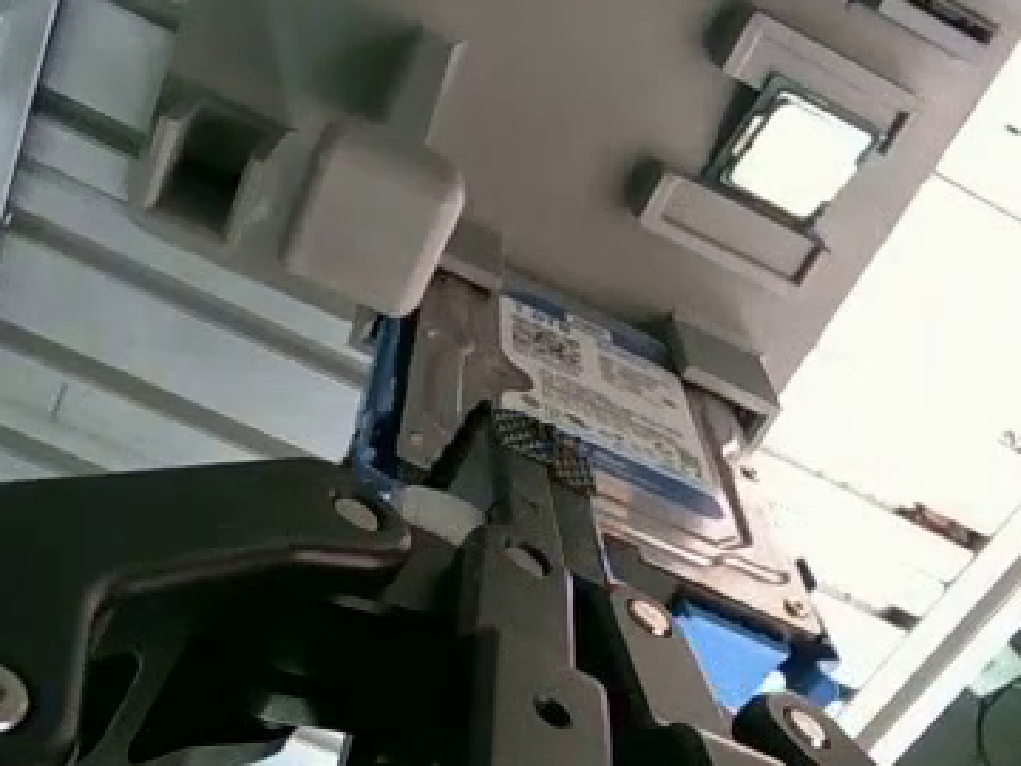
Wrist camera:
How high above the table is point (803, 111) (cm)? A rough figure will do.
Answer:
2
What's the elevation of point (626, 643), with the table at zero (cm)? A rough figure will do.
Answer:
26
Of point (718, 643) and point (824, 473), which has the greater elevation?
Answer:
point (718, 643)
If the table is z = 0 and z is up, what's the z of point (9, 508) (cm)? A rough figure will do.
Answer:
28
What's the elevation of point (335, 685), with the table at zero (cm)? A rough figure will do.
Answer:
27
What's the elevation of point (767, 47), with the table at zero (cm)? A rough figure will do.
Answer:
2
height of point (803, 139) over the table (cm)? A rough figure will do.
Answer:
2
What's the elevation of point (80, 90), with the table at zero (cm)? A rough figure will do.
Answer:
0
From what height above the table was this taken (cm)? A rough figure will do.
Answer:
35
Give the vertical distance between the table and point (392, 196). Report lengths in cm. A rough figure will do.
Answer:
15
